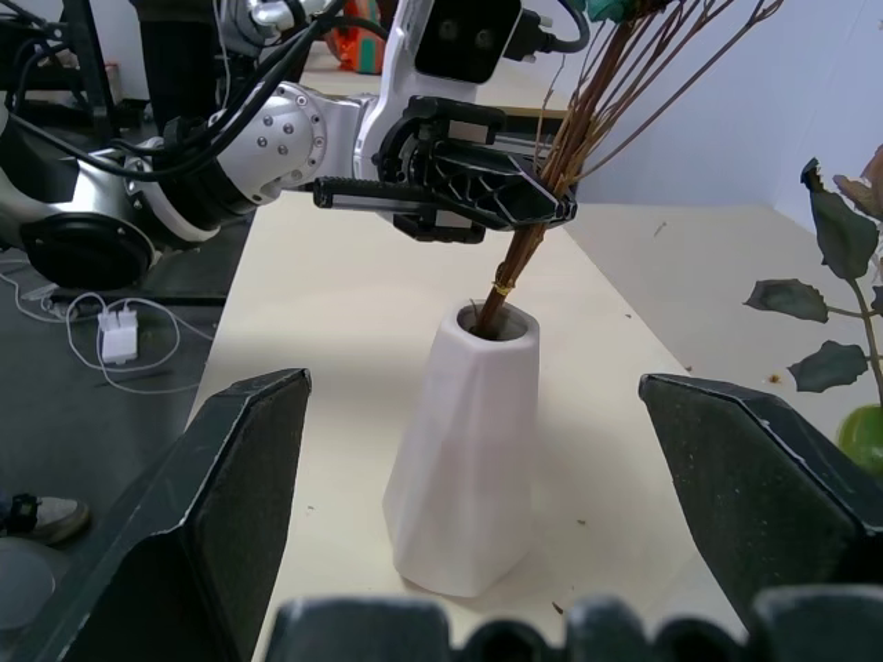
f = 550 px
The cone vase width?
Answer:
About 6.5 cm.
